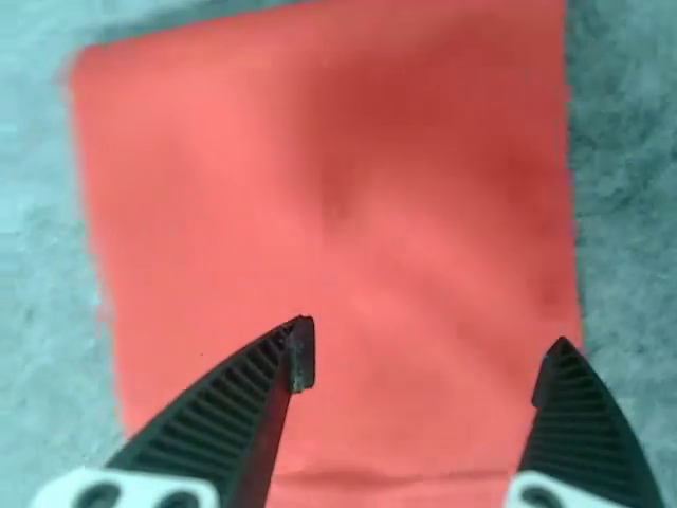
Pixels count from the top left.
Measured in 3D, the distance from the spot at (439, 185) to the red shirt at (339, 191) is 0.032 meters.
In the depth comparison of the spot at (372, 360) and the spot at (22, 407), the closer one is the spot at (372, 360).
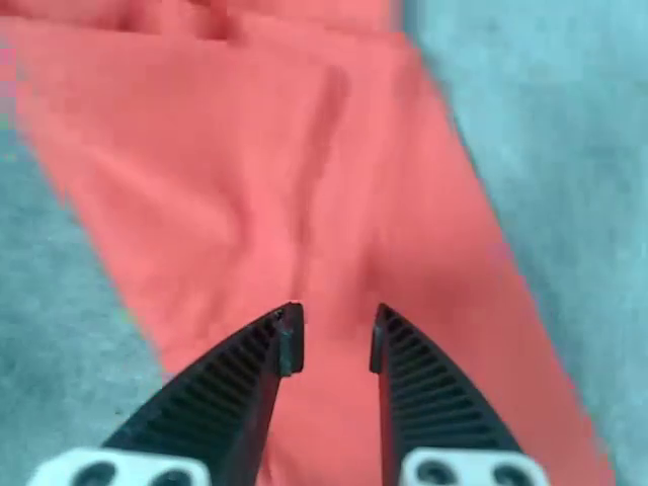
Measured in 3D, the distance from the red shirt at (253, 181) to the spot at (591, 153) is 0.121 meters.
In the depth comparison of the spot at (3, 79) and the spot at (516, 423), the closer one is the spot at (3, 79).
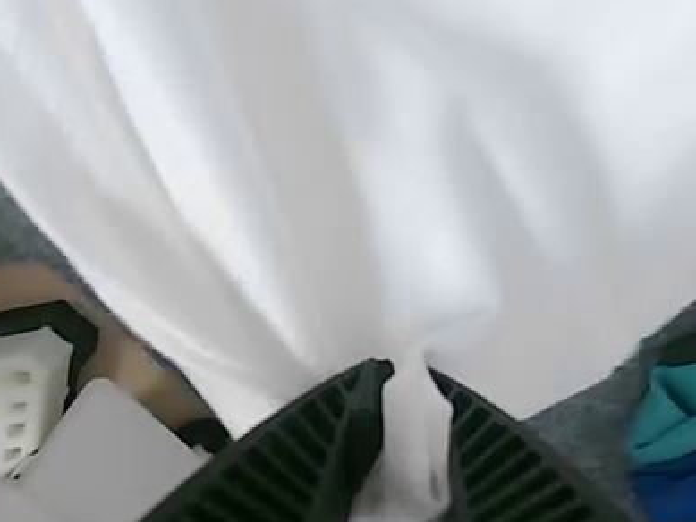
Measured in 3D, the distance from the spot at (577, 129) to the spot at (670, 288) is 0.053 meters.
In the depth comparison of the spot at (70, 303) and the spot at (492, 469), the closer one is the spot at (492, 469).
